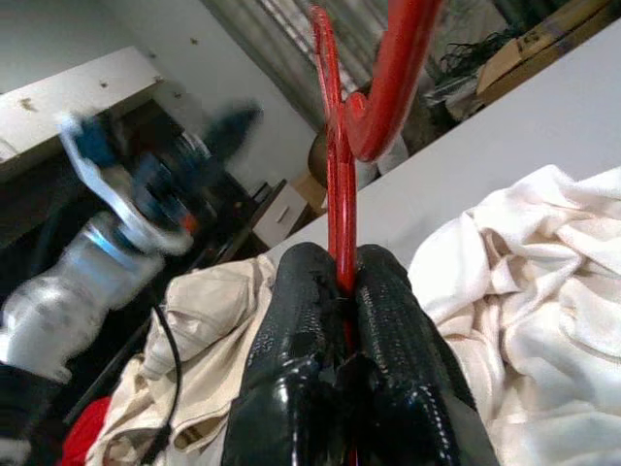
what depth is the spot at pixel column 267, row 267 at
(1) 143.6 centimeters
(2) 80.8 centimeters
(2) 80.8 centimeters
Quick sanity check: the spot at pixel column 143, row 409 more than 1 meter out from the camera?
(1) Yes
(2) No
(2) No
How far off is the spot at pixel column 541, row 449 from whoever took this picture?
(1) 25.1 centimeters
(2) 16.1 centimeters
(2) 16.1 centimeters
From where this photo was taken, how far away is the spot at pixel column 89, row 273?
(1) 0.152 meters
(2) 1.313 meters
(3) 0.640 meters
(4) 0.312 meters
(4) 0.312 meters
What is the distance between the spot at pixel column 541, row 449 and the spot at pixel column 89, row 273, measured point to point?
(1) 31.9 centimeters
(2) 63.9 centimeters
(1) 31.9 centimeters
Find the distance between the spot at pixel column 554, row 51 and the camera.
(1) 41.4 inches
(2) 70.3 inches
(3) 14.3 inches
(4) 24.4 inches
(1) 41.4 inches
